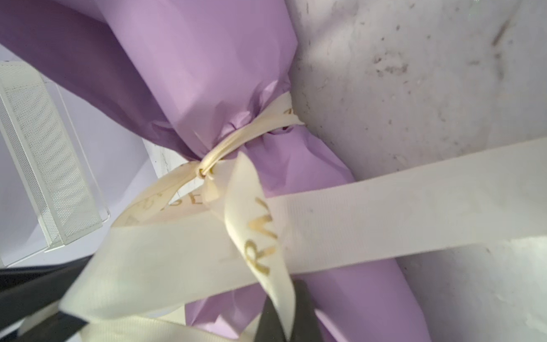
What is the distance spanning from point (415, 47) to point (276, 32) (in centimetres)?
5.7

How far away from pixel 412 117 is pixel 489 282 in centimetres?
6.3

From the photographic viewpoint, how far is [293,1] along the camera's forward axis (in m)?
0.125

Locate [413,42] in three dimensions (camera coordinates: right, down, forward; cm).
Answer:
(4.8, -4.1, 9.0)

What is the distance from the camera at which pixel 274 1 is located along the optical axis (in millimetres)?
115

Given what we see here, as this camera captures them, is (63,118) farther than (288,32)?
Yes

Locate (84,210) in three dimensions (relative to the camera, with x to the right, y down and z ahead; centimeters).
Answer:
(-36.1, 6.7, 56.4)

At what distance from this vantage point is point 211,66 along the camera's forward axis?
0.106m

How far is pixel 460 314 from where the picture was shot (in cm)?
12.2

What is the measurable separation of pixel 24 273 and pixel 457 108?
0.165m

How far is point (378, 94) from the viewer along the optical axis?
10.9 cm

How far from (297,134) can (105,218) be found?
64.6 cm

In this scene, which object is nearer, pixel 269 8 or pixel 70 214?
pixel 269 8

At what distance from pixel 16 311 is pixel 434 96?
141mm

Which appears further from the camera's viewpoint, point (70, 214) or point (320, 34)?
point (70, 214)

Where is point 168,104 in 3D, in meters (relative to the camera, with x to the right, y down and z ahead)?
(-0.043, -0.026, 0.114)

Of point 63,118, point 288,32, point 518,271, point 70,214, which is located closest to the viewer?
point 518,271

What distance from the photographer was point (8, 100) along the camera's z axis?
19.29 inches

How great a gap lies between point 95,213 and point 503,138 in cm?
65.9

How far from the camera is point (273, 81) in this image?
121 millimetres

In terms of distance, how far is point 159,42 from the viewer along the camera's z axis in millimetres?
100

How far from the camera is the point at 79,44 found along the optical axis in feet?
0.389

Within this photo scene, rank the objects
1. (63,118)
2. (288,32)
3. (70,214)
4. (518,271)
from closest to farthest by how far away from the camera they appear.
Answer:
1. (518,271)
2. (288,32)
3. (70,214)
4. (63,118)
